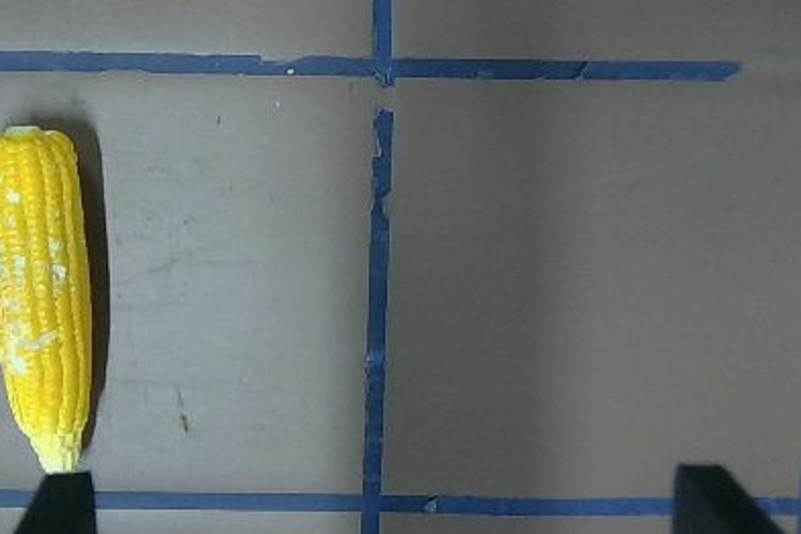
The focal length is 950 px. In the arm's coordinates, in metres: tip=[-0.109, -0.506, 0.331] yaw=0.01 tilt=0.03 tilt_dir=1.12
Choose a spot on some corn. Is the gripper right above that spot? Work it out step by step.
Corn: at (27, 180)
Where the gripper would land: (323, 207)
Offset right in the picture ≈ -0.141 m
Offset up in the picture ≈ 0.023 m
Picture right, in the arm's axes = (cos(yaw), sin(yaw)) = (cos(0.01), sin(0.01)) = (1.000, 0.010)
Picture up, in the arm's axes = (-sin(yaw), cos(yaw)) = (-0.010, 1.000)
Move = offset right · picture right + offset up · picture up = -0.141 · (1.000, 0.010) + 0.023 · (-0.010, 1.000) = (-0.141, 0.022) m
Target = tip + move = (-0.109, -0.506) + (-0.141, 0.022) = (-0.250, -0.484) m
Length of the move = √((-0.141)² + 0.022²) = 0.143 m
Lined up (within 0.02 m)? 0.143 ≥ 0.02, so no
